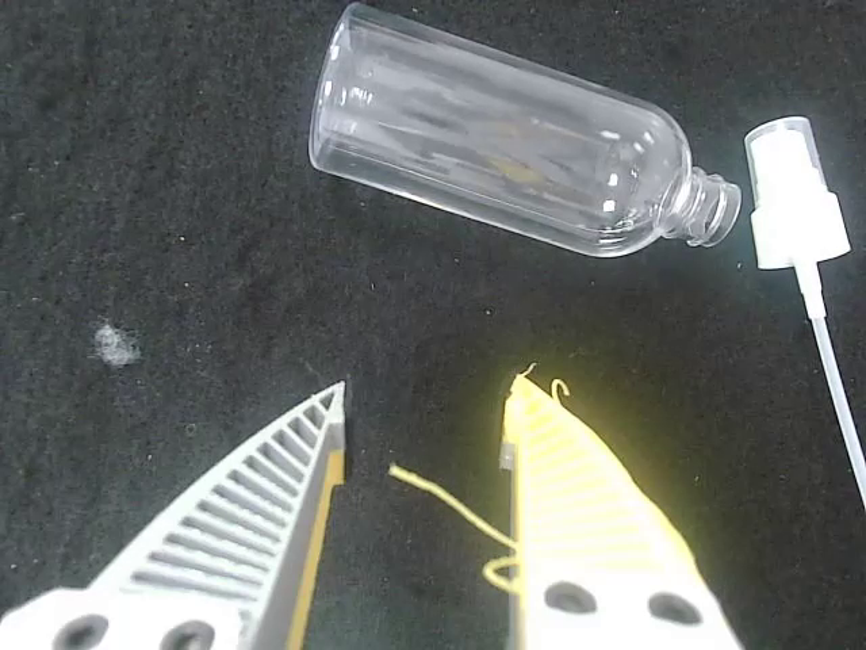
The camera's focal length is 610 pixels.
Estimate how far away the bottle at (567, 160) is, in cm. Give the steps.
Real span: about 11.5 cm
Endpoints: (319, 80), (736, 215)
Apparent span = sqrt((736 - 319)^2 + (215 - 80)^2) = 438 px
Distance = focal length * real span / apparent span = 610 * 11.5 / 438 = 16.0 cm
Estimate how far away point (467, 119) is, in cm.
15.4
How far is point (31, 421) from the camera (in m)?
0.16
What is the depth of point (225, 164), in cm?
17.7
